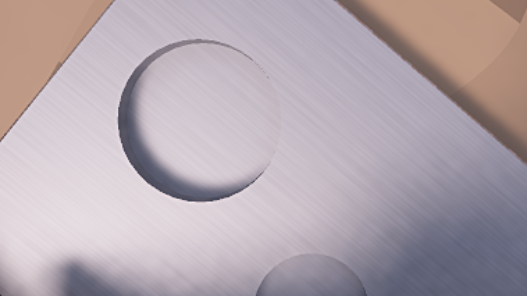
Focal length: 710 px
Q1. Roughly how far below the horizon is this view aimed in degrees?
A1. 87

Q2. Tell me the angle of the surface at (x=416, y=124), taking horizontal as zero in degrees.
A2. 0

